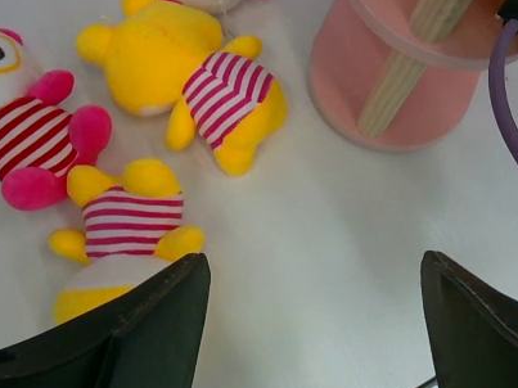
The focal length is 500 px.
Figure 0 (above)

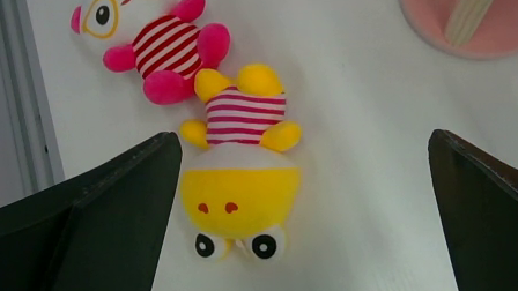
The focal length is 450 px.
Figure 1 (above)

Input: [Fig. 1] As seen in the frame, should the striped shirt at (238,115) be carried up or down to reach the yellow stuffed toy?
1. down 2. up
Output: 1. down
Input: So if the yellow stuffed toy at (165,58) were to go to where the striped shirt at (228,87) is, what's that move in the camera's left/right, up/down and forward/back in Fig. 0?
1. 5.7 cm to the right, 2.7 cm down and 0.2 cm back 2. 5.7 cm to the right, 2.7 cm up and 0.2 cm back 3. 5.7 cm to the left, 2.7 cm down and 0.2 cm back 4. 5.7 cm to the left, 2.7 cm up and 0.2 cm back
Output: 1. 5.7 cm to the right, 2.7 cm down and 0.2 cm back
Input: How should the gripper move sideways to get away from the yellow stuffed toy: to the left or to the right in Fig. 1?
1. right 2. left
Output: 1. right
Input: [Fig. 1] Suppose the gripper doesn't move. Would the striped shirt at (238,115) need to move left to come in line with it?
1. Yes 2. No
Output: 2. No
